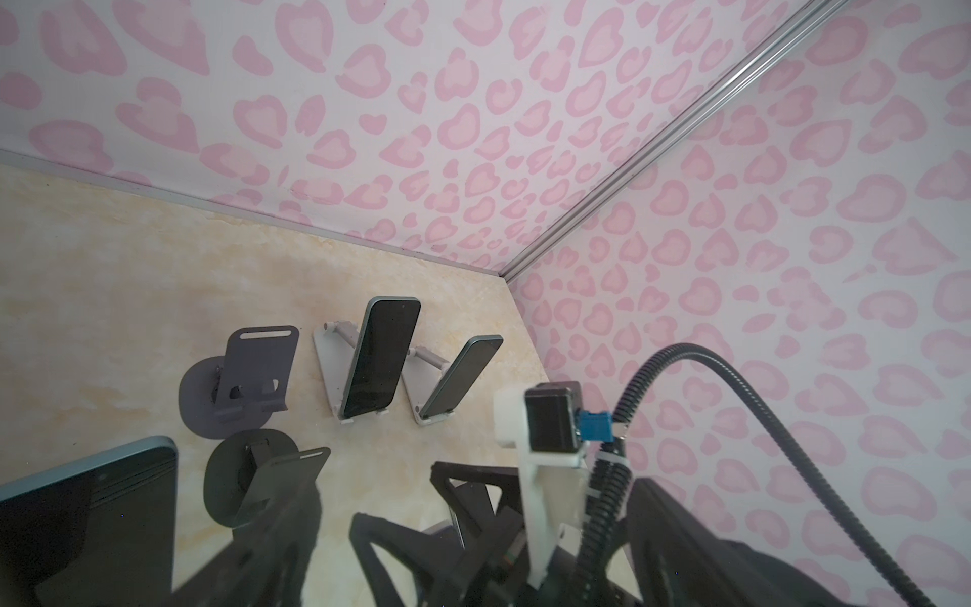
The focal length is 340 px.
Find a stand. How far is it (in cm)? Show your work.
Location: (234, 386)
Endpoints: (181, 382), (287, 382)
Apparent size = 287 - 181 = 106 px
True size: about 10.4 cm
Depth = focal length * true size / apparent size = 340 * 10.4 / 106 = 33.4 cm
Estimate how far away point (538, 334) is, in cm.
90.6
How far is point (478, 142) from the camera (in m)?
0.558
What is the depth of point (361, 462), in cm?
40.9
